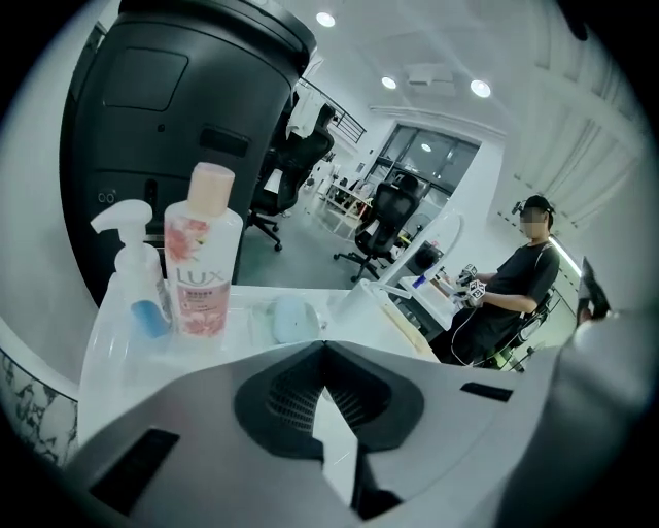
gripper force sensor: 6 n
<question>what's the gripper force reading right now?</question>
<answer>6 n</answer>
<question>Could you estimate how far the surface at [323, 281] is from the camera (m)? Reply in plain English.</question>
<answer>1.35m from the camera.</answer>
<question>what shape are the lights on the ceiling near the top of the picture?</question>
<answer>round</answer>
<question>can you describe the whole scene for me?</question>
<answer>a fisheye view looks over a white surface holding toiletries, including a pink and white lux bottle and a white pump bottle, with a big black object behind them. further back there's a bright room with black office chairs and a desk. on the right, someone in a black cap and dark t-shirt sits holding some devices.</answer>
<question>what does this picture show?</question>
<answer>a wide-angle view from a gripper of toiletries on a white surface, with office chairs and a seated person in the room behind.</answer>
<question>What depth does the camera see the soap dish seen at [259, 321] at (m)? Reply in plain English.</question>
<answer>The soap dish seen at [259, 321] sits about 0.24m away.</answer>
